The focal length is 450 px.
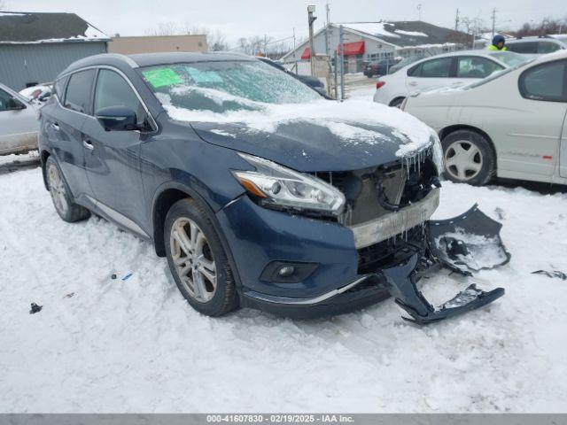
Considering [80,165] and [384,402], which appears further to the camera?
[80,165]

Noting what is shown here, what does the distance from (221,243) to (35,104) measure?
8.30m

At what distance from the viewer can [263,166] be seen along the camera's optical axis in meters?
2.43

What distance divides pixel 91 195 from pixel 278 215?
2.45 meters

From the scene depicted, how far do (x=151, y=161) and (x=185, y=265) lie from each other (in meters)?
0.72

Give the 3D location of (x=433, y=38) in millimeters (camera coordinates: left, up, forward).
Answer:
(-17696, 20515, 52906)

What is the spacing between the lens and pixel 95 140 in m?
3.66

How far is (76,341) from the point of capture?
285 centimetres

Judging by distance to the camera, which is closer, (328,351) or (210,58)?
(328,351)

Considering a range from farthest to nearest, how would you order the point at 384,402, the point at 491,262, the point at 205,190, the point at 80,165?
the point at 80,165 > the point at 491,262 > the point at 205,190 > the point at 384,402

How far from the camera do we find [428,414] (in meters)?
2.09

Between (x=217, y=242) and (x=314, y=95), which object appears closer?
(x=217, y=242)

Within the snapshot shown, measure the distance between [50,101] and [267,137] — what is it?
3.45 m

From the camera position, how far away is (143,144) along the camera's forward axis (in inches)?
120

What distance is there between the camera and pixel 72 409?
90.0 inches

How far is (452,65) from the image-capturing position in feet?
29.6

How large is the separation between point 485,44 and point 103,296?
49.7 metres

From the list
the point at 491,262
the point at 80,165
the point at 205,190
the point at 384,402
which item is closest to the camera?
the point at 384,402

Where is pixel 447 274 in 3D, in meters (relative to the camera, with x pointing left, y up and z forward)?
(-1.17, -0.44, 3.19)

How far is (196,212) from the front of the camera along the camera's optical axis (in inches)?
105

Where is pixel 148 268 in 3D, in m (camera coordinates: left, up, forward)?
(1.11, -0.46, 3.70)

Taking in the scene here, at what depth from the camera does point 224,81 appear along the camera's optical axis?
140 inches

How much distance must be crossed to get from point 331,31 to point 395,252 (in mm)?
46814
